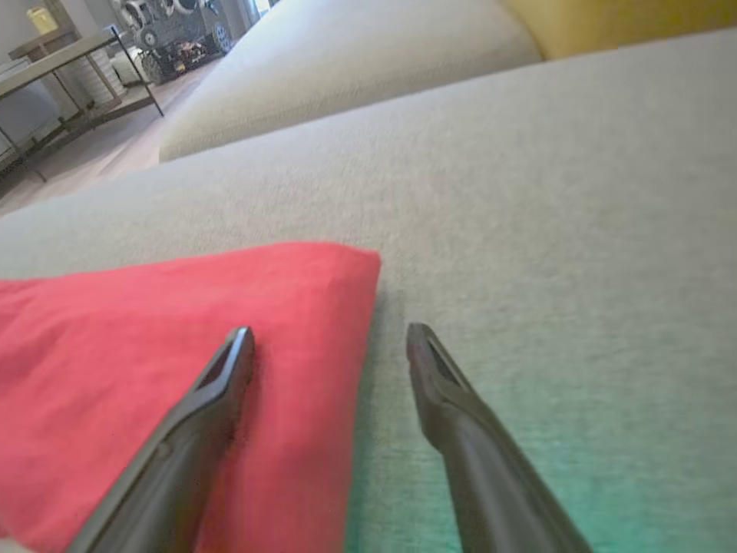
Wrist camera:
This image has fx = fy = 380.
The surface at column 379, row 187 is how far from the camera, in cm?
Maybe 20 cm.
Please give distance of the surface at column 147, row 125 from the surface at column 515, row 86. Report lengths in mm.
Roughly 2284 mm.
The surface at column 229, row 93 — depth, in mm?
It's 554 mm away.
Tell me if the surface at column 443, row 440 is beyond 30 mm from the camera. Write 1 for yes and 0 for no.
1
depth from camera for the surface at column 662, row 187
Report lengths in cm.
Looks like 16 cm.
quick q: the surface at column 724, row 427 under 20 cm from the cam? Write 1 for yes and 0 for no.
1
